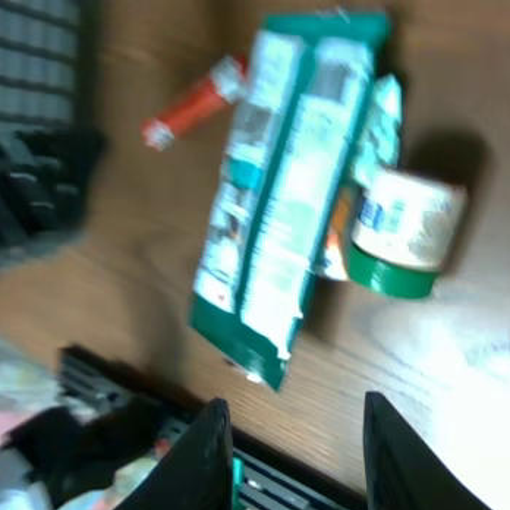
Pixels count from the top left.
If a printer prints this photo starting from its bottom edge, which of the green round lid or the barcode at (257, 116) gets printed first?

the green round lid

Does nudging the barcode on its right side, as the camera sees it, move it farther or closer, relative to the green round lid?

farther

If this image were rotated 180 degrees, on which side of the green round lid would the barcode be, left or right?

right

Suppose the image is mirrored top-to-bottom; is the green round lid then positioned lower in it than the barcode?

no

